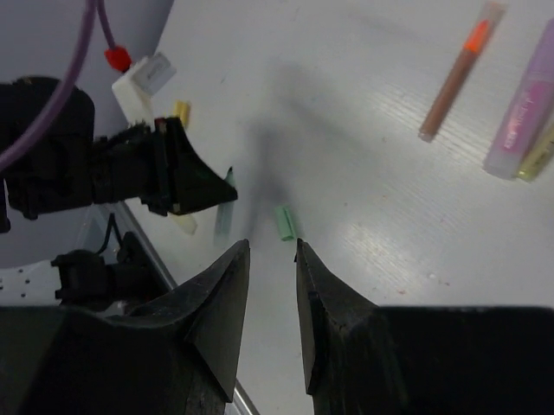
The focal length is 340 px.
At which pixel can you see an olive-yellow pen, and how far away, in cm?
[539,161], 25.0 cm

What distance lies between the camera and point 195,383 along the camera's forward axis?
6.8 centimetres

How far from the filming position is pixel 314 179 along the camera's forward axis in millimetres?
387

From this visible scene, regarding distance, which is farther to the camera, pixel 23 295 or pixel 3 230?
pixel 23 295

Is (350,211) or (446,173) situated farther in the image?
(350,211)

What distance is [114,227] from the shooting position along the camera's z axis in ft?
2.21

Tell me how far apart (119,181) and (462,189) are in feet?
1.01

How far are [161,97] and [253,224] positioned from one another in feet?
1.07

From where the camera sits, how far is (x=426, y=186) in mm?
309

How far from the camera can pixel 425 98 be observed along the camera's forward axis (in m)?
0.31

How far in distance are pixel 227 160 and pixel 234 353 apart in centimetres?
39.7

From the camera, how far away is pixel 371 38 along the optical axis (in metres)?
0.35

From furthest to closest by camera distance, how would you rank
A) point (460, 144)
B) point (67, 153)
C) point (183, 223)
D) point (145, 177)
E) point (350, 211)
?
point (183, 223) > point (350, 211) > point (145, 177) > point (460, 144) > point (67, 153)

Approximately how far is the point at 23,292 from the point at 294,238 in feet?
1.19

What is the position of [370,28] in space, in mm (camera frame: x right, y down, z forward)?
(90, -185, 353)

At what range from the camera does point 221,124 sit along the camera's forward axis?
498mm

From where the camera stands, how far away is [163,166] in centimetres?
33.3

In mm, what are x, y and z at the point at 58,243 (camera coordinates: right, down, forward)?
(-528, 88, 789)
